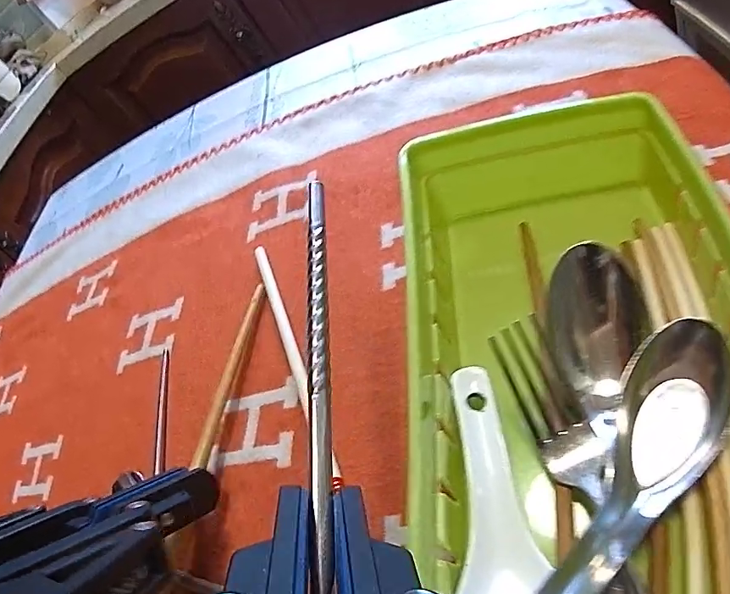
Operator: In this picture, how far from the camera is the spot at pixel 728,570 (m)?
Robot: The camera is 0.113m from the spot at pixel 728,570.
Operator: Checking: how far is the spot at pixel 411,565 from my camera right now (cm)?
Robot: Its depth is about 8.8cm.
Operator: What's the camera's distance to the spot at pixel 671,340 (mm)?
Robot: Roughly 153mm.
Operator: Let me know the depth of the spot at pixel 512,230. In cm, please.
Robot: The depth is 23.1cm.
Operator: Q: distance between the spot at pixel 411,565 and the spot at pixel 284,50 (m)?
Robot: 0.910m
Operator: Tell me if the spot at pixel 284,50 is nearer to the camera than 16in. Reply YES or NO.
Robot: NO
